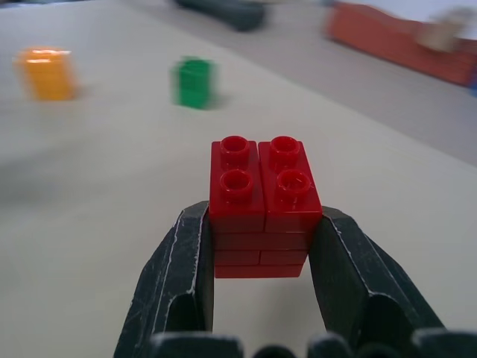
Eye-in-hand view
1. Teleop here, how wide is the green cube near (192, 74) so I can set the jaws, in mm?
38 mm
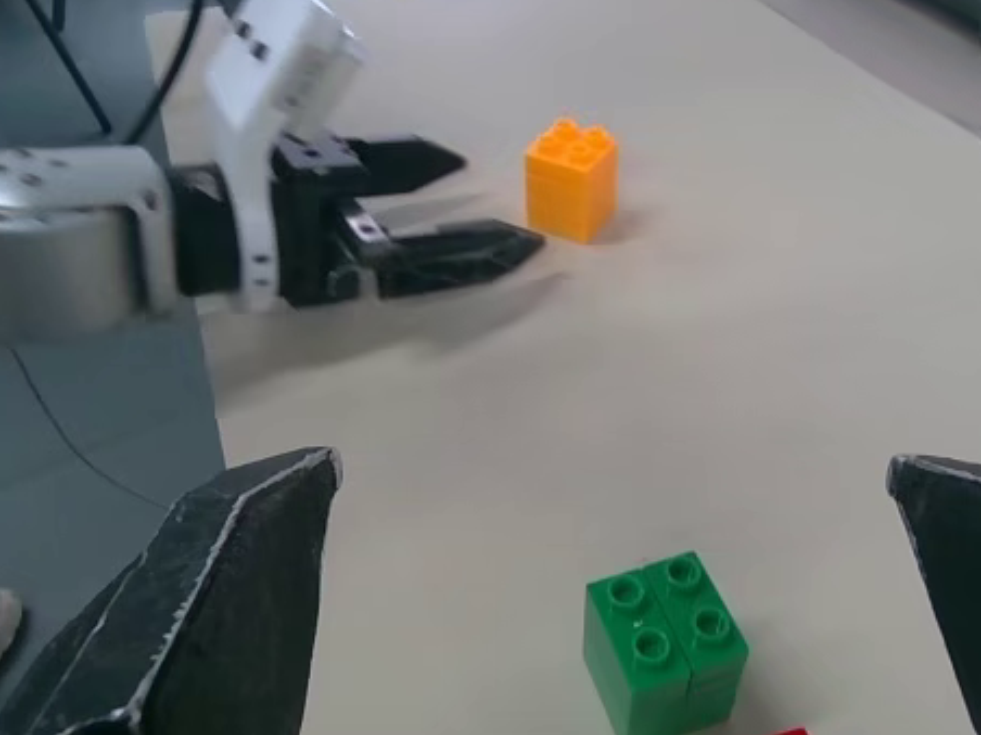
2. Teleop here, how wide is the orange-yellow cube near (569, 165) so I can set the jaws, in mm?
40 mm
